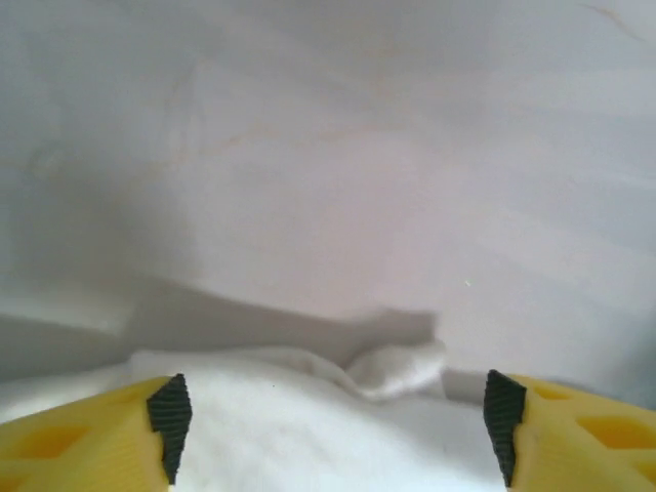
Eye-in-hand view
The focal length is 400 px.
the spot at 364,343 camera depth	15.0 centimeters
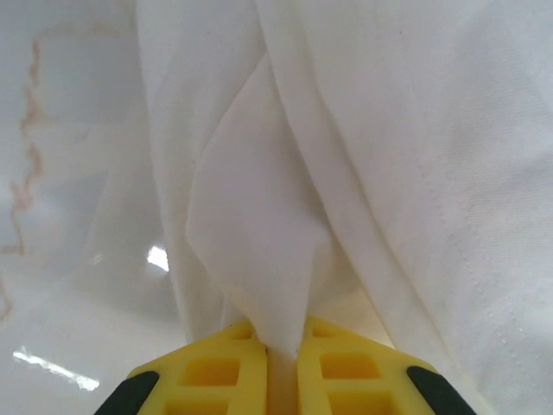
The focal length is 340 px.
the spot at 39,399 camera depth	10.8 centimeters
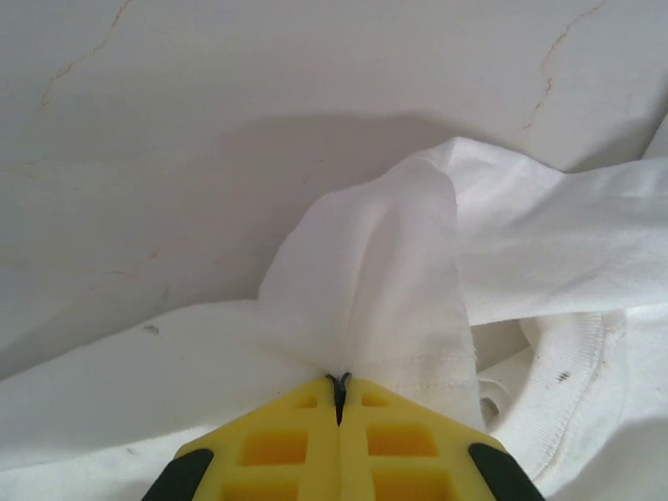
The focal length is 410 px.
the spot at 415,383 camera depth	10.1 centimeters
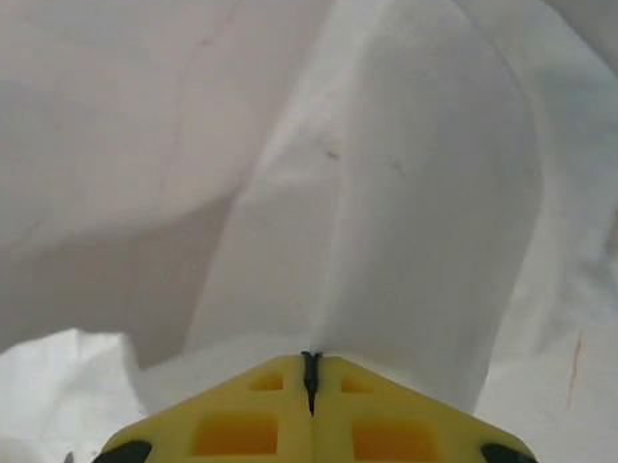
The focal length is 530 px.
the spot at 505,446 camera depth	6.4 centimeters
